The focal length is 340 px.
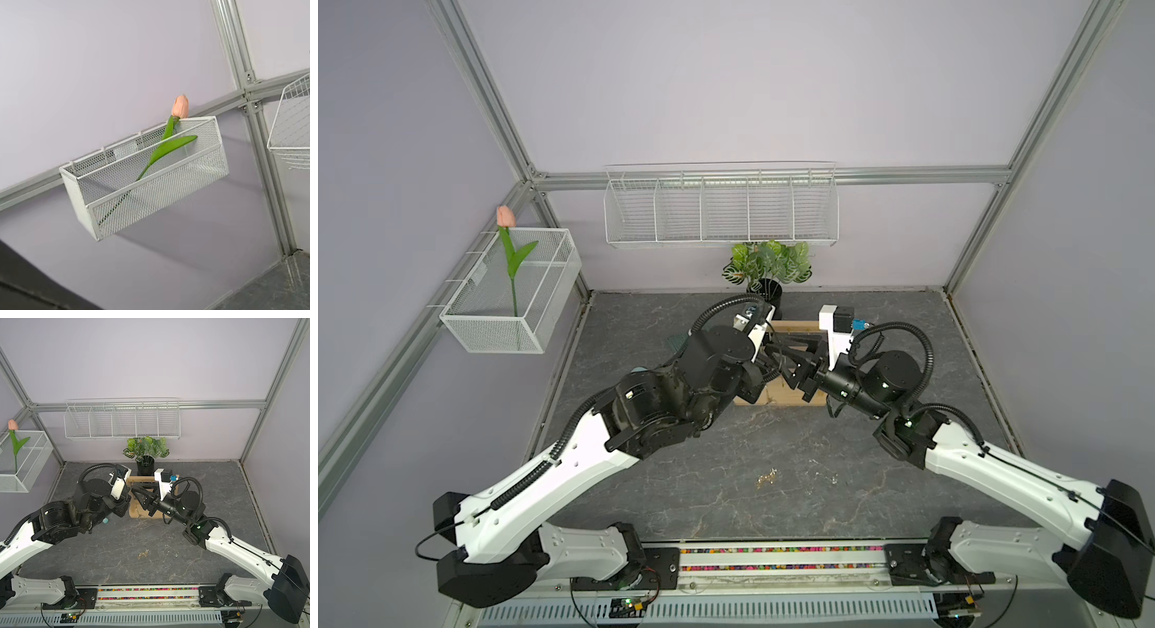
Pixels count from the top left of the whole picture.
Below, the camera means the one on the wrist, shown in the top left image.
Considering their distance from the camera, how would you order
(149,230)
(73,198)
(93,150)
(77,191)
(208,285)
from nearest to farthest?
(77,191) → (73,198) → (93,150) → (149,230) → (208,285)

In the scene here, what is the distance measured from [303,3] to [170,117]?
11.65 inches

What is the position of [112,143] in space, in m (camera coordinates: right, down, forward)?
(-0.084, -0.020, 0.680)

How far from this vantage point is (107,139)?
67.8cm

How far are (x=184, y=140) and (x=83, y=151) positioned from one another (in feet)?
0.65

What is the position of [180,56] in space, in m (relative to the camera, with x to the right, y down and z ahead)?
(0.053, -0.192, 0.744)

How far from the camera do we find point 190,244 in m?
0.76

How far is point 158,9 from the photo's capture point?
28.46 inches

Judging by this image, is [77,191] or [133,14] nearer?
[77,191]

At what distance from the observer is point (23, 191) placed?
1.965ft

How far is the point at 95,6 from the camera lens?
670 millimetres

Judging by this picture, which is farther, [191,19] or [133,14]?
[191,19]

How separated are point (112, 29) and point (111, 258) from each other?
1.391 ft

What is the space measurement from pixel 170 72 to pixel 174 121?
10.6cm

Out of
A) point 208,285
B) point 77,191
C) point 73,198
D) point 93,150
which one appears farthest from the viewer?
point 208,285

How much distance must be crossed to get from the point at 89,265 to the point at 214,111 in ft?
1.34

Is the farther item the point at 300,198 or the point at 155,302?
the point at 300,198

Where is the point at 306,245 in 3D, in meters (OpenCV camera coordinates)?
(0.367, 0.208, 0.813)

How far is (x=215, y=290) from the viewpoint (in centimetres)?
78.4

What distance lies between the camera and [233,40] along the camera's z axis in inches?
30.54

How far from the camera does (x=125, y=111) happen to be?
693 millimetres

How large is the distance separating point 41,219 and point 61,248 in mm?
67

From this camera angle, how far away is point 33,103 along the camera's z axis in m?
0.62
